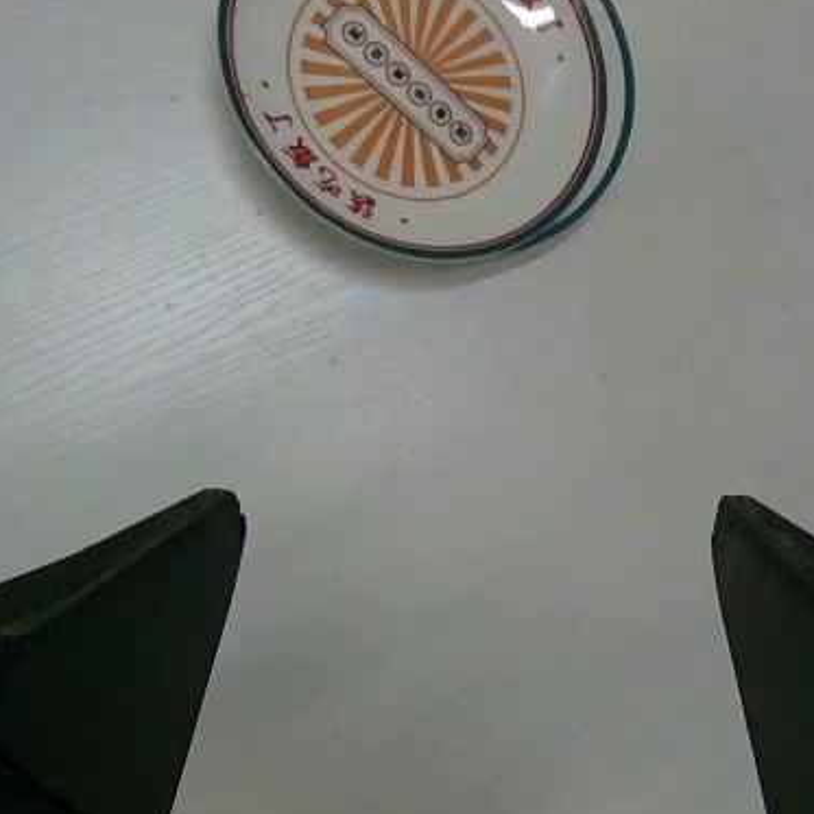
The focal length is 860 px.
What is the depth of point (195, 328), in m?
0.367
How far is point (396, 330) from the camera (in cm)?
39.4
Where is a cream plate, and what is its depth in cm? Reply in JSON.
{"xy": [411, 57], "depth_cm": 39.5}
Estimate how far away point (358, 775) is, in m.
0.376
